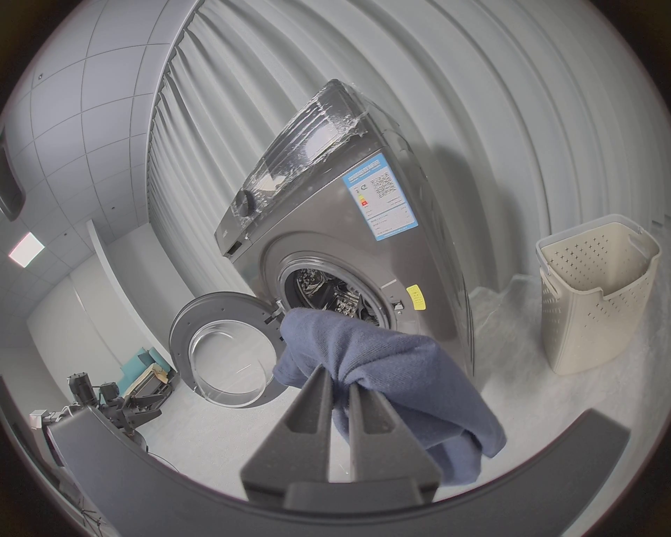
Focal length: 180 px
Taking depth into account, point column 403, row 243 and point column 305, row 181 are 18.0 cm apart.
The additional distance from the camera to point column 197, row 154, beyond point column 248, row 315, is 54.2 cm.
Point column 395, row 232 is at a depth of 25.3 cm.
Point column 486, row 369 appears at a camera distance of 45.6 cm.
The picture puts point column 389, row 250 at a depth of 27.4 cm.
A string stretched from point column 395, row 232 to point column 197, row 154 would measure 165.7 cm.
Point column 403, row 243 sits 25.6 cm from the camera.
Taking depth into account, point column 486, row 369 and point column 248, row 315 are 81.0 cm apart.
